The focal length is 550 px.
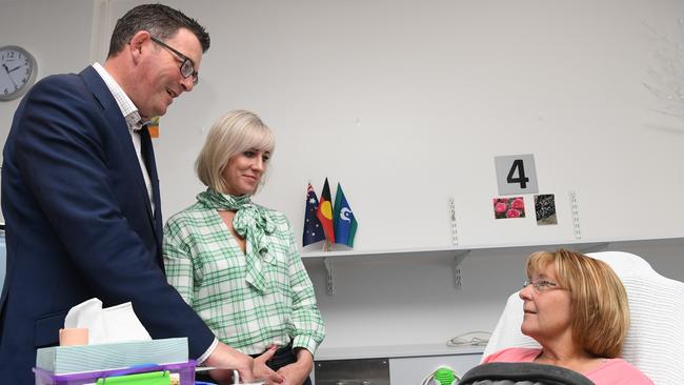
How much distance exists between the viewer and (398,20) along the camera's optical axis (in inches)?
125

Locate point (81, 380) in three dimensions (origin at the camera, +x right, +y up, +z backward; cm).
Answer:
(-30, -22, -64)

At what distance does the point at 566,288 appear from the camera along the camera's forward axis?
1.46 meters

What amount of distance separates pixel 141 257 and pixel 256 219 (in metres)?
0.66

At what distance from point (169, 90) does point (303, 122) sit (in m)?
1.76

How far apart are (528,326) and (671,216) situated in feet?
6.27

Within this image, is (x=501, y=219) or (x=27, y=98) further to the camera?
(x=501, y=219)

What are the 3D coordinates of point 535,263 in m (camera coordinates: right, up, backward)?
(0.54, -0.20, -1.54)

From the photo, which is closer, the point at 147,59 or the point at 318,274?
the point at 147,59

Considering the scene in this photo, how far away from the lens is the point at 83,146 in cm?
101

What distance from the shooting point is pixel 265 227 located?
1647 millimetres

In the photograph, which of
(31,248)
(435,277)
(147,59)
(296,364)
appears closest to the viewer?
(31,248)

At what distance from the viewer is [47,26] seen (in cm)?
318

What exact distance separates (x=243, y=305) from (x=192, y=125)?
1.84m

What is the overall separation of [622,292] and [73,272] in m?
1.33

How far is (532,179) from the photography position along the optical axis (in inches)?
116

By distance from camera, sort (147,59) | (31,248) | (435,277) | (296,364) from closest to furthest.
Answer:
(31,248) < (147,59) < (296,364) < (435,277)

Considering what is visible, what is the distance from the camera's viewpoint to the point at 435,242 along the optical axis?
2898 mm

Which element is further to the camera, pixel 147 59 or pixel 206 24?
pixel 206 24

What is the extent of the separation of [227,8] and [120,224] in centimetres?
252

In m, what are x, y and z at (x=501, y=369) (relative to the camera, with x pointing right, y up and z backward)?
(0.39, -0.43, -1.33)

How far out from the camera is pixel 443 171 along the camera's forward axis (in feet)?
9.75

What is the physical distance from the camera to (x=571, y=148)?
298cm
